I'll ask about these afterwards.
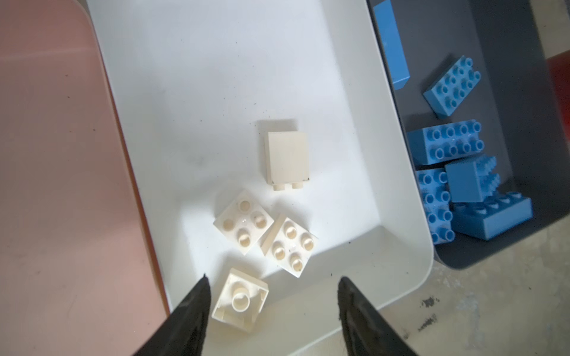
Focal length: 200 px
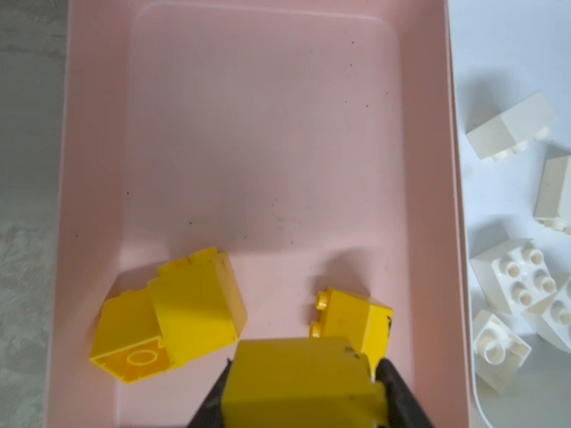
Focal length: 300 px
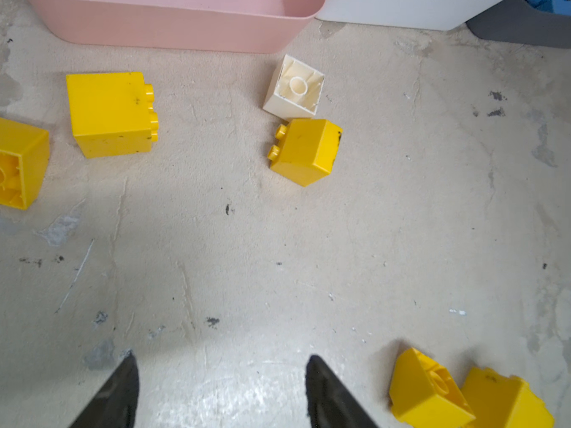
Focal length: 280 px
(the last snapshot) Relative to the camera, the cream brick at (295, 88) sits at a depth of 19.9 cm.
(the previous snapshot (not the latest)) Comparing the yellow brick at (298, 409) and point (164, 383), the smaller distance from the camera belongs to the yellow brick at (298, 409).
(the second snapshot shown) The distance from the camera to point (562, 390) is 16.7 cm.
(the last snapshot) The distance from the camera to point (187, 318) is 16.0 cm.
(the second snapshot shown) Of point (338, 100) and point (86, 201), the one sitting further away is point (338, 100).
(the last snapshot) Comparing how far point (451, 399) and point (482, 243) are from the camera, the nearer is point (451, 399).
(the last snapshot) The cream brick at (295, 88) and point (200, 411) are 19.7 cm apart.
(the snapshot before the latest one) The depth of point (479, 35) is 19.2 cm.
